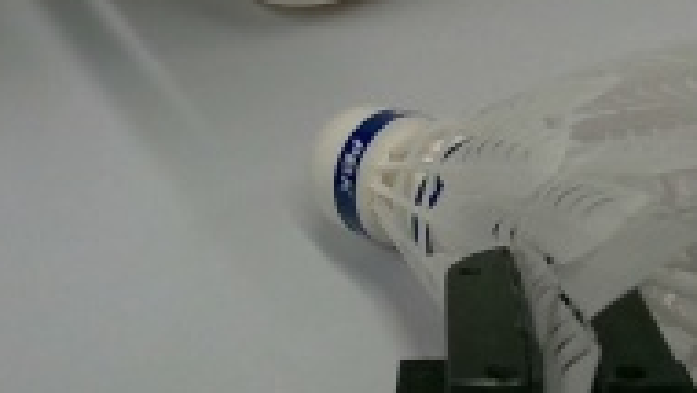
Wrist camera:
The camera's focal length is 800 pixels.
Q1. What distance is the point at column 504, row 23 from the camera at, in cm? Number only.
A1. 21.1

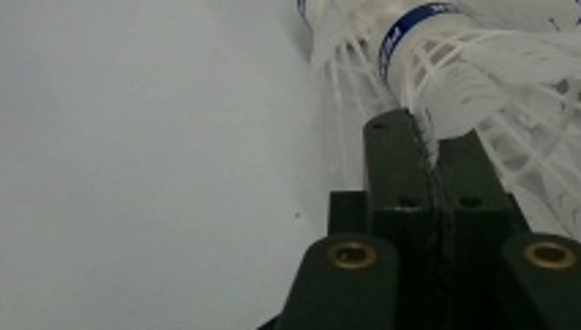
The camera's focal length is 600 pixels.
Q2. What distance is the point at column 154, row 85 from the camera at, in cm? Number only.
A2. 18.5

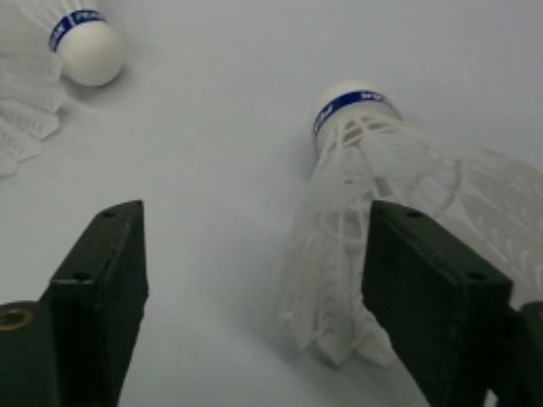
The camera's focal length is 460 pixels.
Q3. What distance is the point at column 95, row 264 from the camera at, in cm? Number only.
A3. 6.9

